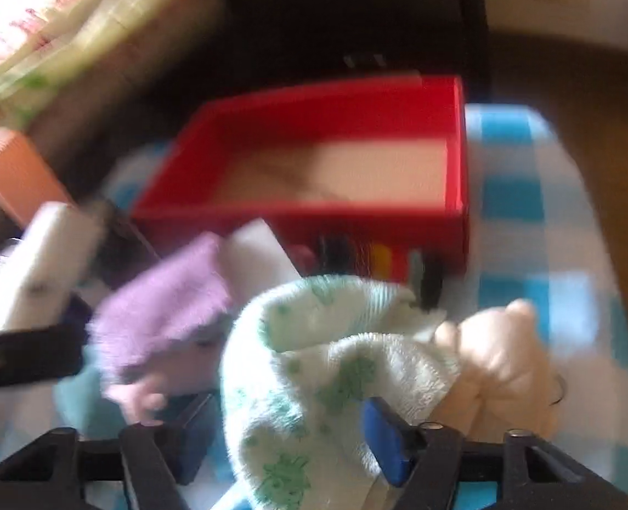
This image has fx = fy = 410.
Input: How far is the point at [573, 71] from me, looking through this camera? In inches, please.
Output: around 35.9 in
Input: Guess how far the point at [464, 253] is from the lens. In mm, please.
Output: around 264 mm
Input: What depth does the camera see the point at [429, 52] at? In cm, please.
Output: around 73.7 cm
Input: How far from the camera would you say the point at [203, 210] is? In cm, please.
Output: around 30.3 cm
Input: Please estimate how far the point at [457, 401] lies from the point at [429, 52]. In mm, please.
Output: around 757 mm
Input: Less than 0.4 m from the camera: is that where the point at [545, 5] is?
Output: no
